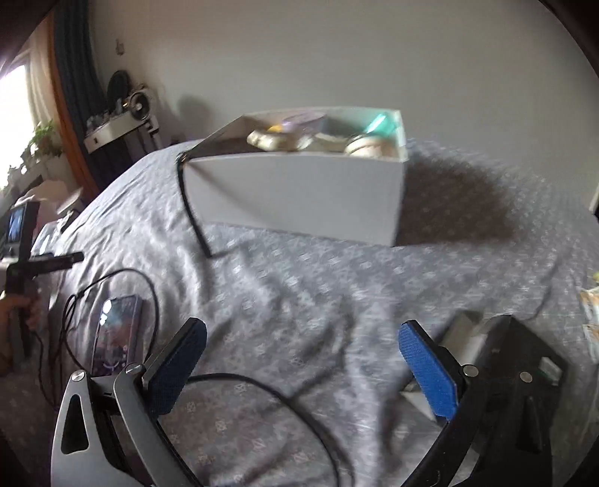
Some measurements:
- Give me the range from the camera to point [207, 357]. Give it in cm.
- 19.7cm
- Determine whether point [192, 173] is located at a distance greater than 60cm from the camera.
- Nope
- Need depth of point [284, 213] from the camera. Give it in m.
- 0.271m
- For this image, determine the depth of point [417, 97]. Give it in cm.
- 71.8cm
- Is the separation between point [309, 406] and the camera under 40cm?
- Yep
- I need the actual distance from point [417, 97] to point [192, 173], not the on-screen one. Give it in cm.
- 96.1cm
